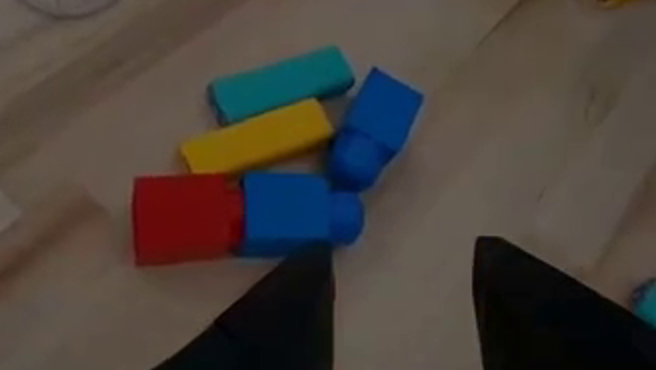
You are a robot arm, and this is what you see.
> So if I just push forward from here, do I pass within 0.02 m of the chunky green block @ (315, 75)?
No
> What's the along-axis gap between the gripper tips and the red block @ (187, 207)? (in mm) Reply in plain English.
In the pointing direction, the distance still to close between the jaws and the red block @ (187, 207) is 156 mm.
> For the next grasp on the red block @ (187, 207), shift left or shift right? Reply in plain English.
Measured against the claw, the red block @ (187, 207) lies left.
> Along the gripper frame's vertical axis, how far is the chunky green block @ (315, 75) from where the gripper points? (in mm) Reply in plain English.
The up/down move of the end effector in its own frame that lines it up with the chunky green block @ (315, 75) is 24 mm down.
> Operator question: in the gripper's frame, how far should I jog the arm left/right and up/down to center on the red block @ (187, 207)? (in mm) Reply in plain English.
The alignment correction needed for the red block @ (187, 207) in the gripper frame is 80 mm left and 62 mm down.
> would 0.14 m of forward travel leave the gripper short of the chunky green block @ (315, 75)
Yes
